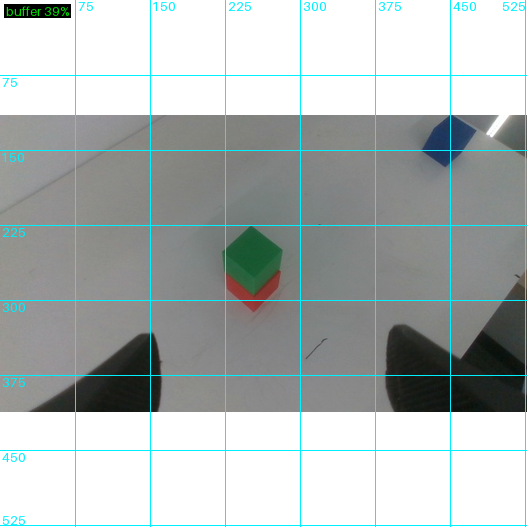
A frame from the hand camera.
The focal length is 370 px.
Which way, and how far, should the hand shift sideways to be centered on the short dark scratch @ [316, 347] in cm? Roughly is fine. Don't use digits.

right by six centimetres

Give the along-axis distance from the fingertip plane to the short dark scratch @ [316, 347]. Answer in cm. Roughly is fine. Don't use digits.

thirty-one centimetres

